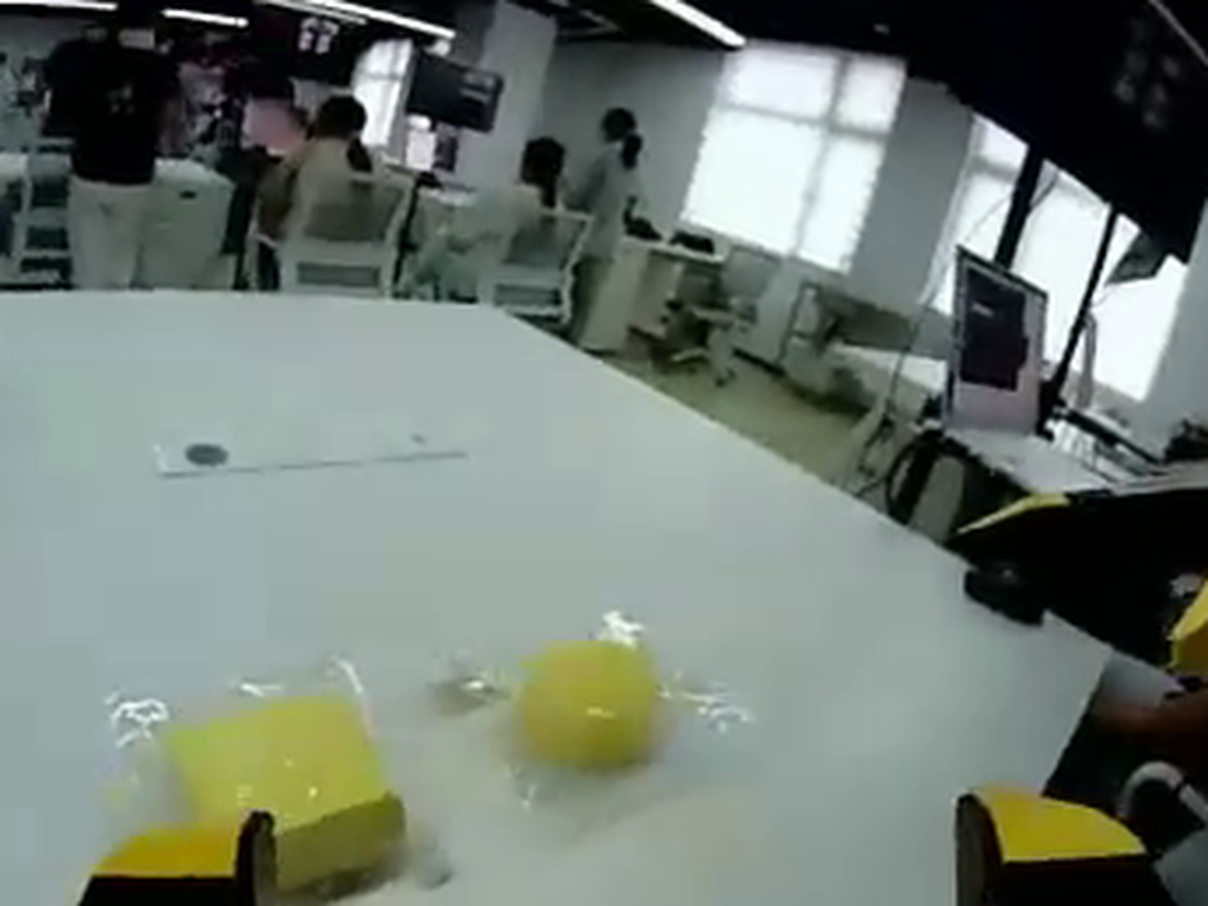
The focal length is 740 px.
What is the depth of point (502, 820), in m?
0.32
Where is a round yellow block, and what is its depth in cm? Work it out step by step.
Pixel: (589, 701)
Edges: (516, 706), (660, 706)
Span in the image = 660 - 516 = 144 px
Physical span ~ 7.7 cm
Depth = focal length * physical span / span in the image = 740 * 7.7 / 144 = 39.6 cm
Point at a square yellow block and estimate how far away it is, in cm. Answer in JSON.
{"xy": [285, 771], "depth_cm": 25.8}
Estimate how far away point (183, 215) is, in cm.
254.2
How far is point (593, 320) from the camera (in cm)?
423.4
